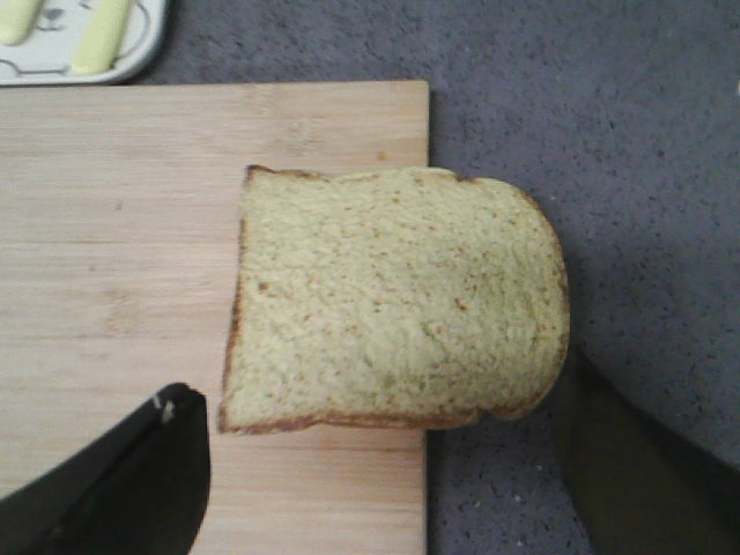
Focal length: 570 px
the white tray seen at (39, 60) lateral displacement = left: 7.4 in
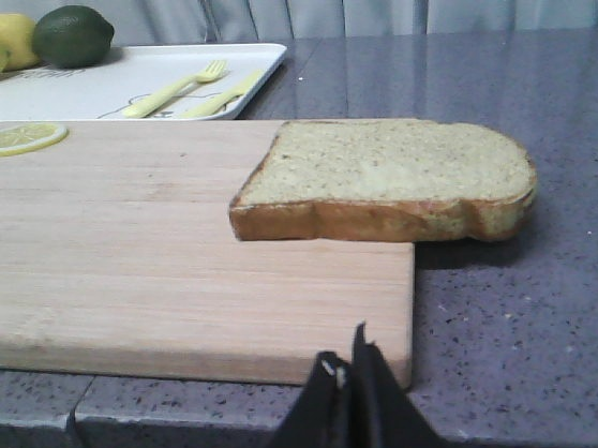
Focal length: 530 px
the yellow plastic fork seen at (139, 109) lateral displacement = left: 6.9 in
